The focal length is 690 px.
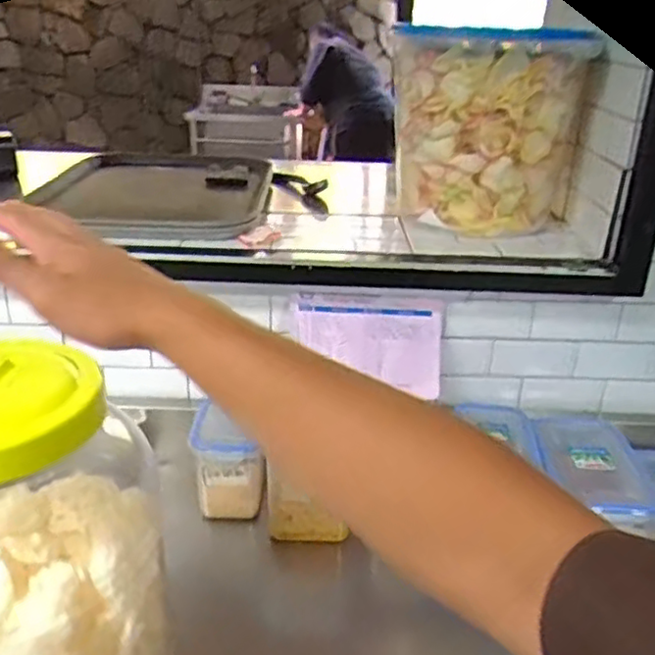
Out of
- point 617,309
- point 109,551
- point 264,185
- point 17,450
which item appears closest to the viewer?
point 17,450

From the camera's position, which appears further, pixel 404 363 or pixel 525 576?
pixel 404 363

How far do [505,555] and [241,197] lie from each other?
3.136ft

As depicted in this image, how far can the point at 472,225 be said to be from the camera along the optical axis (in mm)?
1013

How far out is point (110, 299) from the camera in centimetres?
39.9

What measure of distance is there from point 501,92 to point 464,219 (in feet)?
0.599

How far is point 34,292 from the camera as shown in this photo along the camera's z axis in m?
0.397

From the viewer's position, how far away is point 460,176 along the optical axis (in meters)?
0.978

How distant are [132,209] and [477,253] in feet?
2.082

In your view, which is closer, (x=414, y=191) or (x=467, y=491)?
(x=467, y=491)

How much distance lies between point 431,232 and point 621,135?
284mm

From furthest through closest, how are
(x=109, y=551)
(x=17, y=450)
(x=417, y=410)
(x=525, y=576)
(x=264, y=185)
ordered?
(x=264, y=185)
(x=109, y=551)
(x=17, y=450)
(x=417, y=410)
(x=525, y=576)

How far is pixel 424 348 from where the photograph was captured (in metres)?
0.954

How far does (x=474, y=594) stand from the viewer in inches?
13.29

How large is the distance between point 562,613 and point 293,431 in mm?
161

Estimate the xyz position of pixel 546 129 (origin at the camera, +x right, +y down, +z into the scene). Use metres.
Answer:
(0.305, -0.275, 0.962)

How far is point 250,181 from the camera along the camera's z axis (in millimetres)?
1226

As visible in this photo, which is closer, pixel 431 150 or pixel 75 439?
pixel 75 439

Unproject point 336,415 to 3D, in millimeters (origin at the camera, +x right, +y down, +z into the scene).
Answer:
(5, 47, 366)

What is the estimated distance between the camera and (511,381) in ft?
3.290

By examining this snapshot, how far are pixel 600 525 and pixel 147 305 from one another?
0.876 feet

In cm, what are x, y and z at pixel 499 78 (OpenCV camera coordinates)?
(22.6, -32.6, 90.5)

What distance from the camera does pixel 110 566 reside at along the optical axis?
548mm
